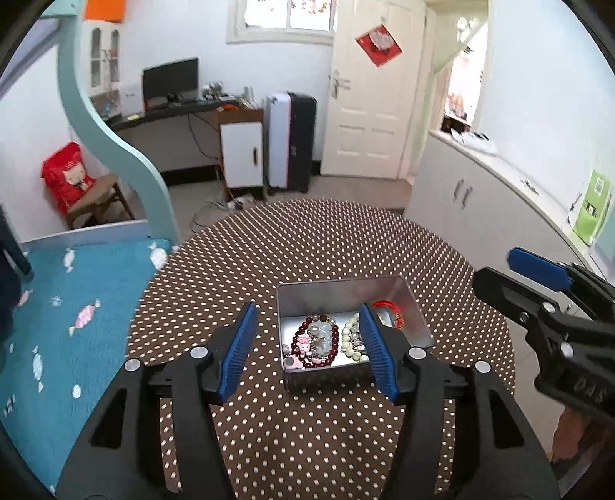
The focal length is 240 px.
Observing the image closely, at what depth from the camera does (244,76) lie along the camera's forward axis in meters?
1.521

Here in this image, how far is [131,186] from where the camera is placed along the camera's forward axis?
58.1 cm

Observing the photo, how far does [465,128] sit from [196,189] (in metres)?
4.842

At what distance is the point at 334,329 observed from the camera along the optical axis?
0.254m

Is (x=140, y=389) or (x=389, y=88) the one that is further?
(x=389, y=88)

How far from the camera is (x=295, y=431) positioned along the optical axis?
17.8 centimetres

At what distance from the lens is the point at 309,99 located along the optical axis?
4.569ft

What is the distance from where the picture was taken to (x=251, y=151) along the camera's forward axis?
143.3 cm

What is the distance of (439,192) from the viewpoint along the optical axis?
1.092 m

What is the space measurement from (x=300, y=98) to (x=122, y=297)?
5.019 feet

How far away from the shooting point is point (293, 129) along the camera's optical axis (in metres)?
1.520

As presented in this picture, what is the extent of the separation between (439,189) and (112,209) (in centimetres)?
218.1

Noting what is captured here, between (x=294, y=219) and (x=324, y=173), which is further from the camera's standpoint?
(x=324, y=173)

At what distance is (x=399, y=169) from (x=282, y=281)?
2.368m

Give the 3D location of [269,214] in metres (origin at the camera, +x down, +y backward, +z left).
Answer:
(-0.063, -0.440, 0.072)

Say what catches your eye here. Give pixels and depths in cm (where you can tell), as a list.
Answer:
- silver metal tin [346,292]: 25.5 cm
- blue candy-print cover [77,308]
- round brown polka-dot table [308,246]: 38.0 cm
- pale green bead bracelet [352,339]

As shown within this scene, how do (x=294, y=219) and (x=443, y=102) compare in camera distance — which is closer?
(x=294, y=219)

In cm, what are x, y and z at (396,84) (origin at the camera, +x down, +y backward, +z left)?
(-146.9, -164.0, -79.2)
